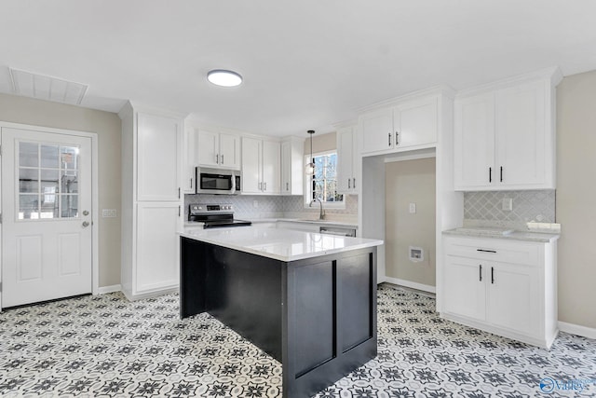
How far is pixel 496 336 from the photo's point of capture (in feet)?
9.09

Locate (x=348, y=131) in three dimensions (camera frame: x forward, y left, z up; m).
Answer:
(4.62, -0.76, 1.01)

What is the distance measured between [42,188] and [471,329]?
495 centimetres

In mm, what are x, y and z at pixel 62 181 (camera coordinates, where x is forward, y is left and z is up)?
(3789, 2899, 218)

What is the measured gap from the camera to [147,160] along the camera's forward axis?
383 centimetres

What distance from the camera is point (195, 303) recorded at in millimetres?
3223

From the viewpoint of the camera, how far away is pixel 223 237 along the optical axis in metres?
2.57

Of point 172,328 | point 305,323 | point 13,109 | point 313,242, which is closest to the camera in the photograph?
point 305,323

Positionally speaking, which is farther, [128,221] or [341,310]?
[128,221]

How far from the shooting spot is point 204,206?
506 cm

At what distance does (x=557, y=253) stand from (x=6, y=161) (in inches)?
229

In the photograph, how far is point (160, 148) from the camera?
3.94m

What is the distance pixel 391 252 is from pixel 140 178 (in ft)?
11.6

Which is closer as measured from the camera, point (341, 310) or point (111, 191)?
point (341, 310)

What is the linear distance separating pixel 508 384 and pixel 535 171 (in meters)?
1.88

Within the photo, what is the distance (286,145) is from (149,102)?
8.44 feet

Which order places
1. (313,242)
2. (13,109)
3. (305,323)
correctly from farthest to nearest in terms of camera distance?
(13,109) → (313,242) → (305,323)

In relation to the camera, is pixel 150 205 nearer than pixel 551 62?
No

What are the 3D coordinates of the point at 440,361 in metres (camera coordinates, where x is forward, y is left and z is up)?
(2.33, -1.07, -1.23)

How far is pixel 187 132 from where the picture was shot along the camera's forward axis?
4.59 meters

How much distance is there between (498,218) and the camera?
132 inches

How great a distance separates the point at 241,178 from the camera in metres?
5.19

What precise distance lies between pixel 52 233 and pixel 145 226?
3.48ft
